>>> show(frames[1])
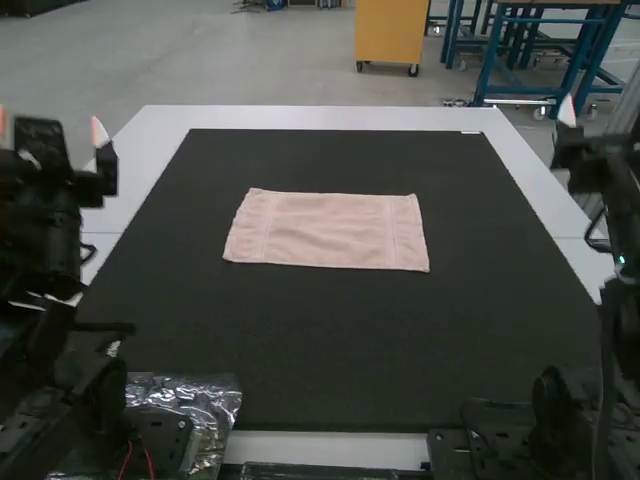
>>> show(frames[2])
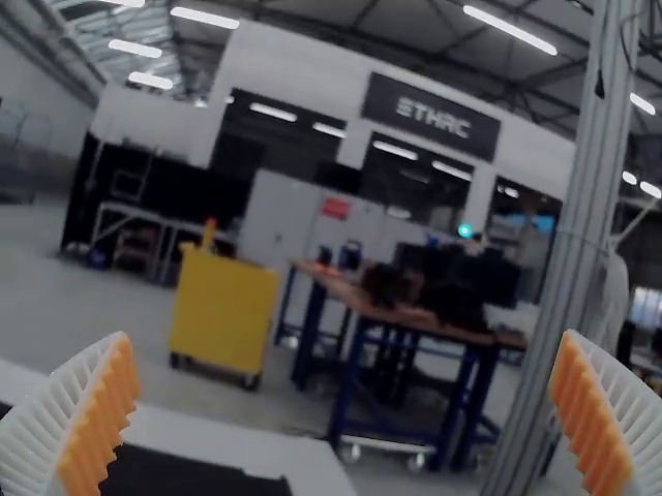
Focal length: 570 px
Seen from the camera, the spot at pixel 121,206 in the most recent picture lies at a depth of 6.47m.
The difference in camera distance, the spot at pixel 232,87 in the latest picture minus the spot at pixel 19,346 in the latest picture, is 3.72m.
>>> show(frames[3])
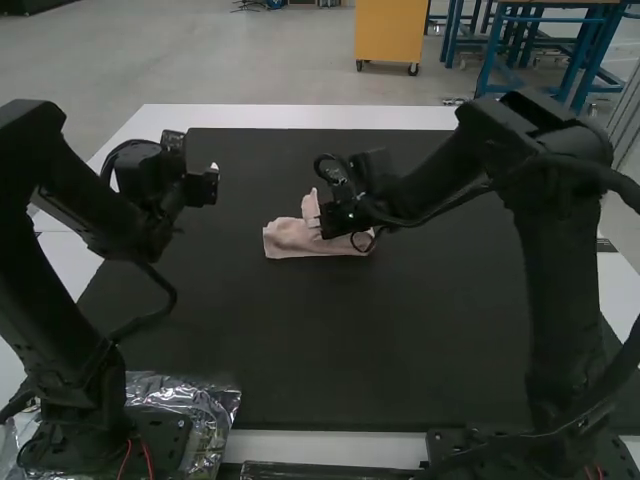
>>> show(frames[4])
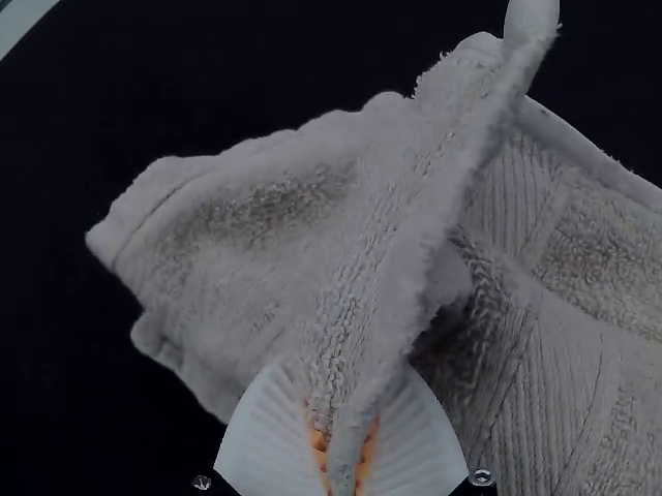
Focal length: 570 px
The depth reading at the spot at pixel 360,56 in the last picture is 0.27m.
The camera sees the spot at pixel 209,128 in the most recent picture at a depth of 0.27m.
